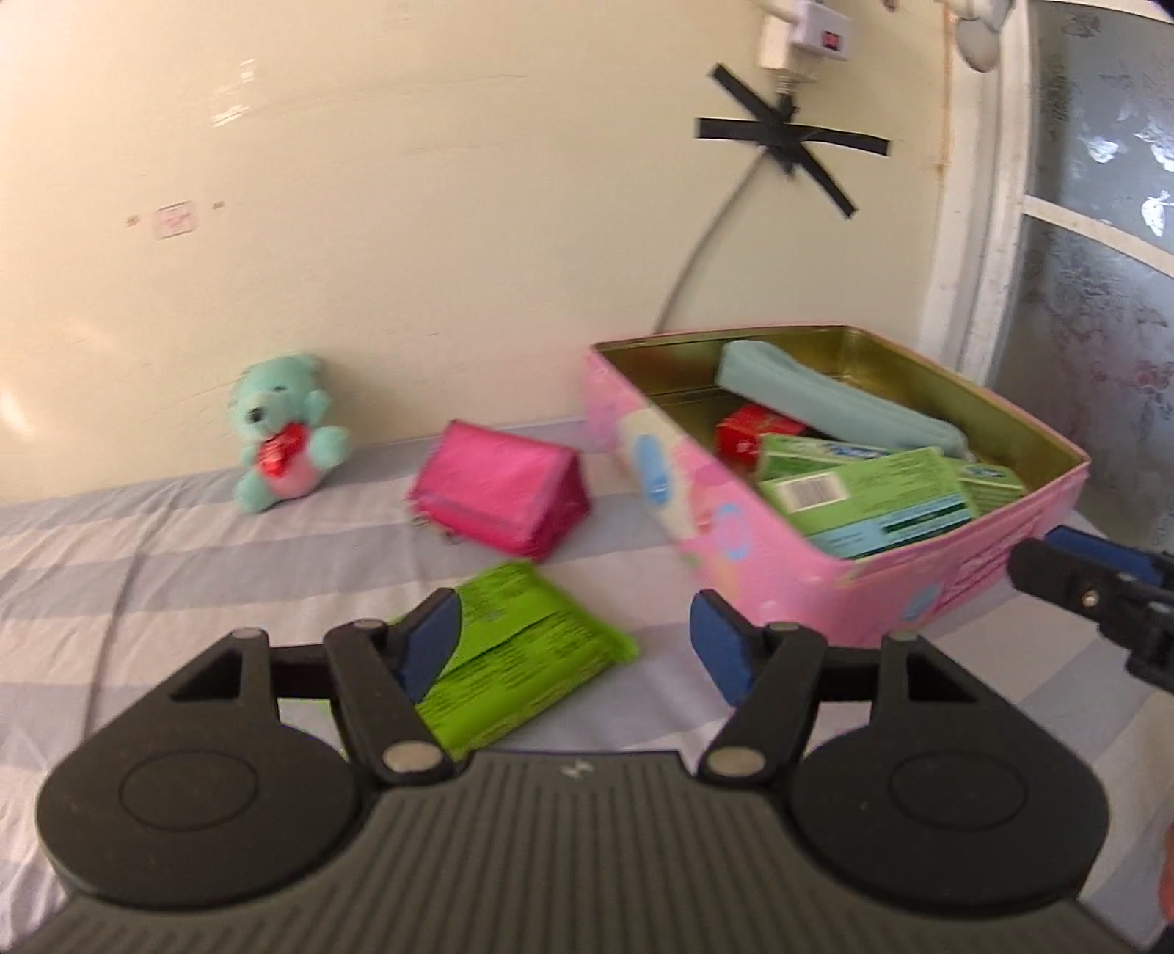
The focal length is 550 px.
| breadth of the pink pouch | 6.8 cm |
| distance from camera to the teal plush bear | 33.6 cm |
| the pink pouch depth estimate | 31.5 cm |
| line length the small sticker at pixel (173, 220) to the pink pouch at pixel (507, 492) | 32.7 cm |
